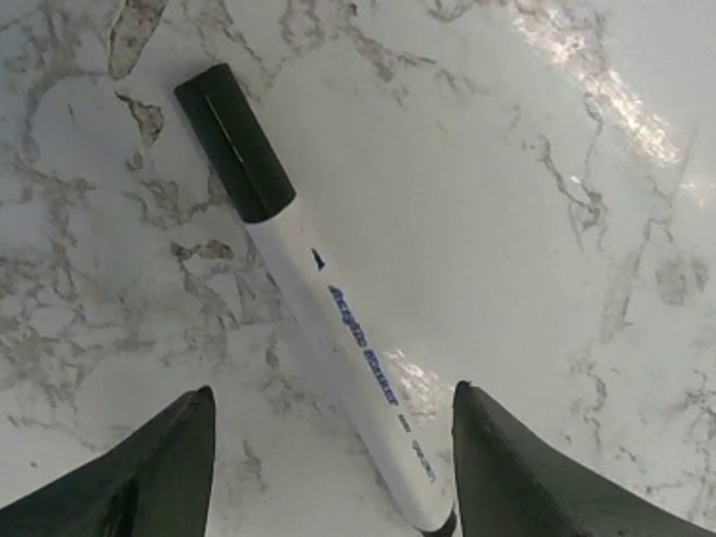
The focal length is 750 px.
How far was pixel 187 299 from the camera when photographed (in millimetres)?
165

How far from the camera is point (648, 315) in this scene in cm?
18.1

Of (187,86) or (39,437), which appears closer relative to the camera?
(187,86)

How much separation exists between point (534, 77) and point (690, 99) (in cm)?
3.6

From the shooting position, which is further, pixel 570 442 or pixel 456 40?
pixel 570 442

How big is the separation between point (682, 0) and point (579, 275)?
0.202 feet

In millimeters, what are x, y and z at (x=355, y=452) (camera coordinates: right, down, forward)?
(-1, 45, 182)

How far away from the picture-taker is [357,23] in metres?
0.153

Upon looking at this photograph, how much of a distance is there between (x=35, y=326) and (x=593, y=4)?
5.40 inches

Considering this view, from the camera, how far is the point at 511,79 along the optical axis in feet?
0.525

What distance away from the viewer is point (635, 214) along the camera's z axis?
6.80 inches

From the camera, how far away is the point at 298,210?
15.6cm

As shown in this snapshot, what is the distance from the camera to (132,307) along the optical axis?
164mm

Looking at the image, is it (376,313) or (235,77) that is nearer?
(235,77)

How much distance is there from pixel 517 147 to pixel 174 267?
0.079 metres

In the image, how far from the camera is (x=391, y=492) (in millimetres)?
182

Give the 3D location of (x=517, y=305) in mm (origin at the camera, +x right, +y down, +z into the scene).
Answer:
(37, 9, 176)

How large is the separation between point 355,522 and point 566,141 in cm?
10.6

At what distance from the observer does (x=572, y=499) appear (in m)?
0.088

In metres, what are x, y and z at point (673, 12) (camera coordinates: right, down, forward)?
(0.066, -0.054, 0.160)

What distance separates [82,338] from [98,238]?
0.023m
